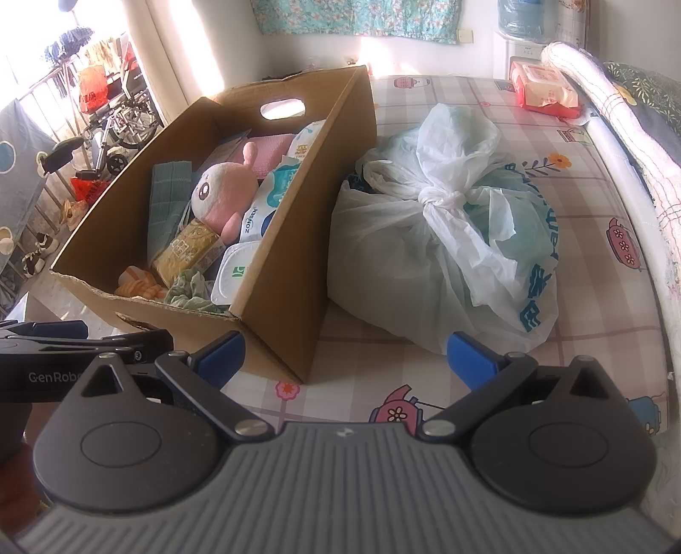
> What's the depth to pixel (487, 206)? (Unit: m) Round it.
roughly 0.25 meters
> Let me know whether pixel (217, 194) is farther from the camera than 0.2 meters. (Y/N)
Y
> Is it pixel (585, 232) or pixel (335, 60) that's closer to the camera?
pixel (585, 232)
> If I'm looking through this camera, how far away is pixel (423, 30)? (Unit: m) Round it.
roughly 1.48 meters
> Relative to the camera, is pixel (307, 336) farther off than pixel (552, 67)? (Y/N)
N
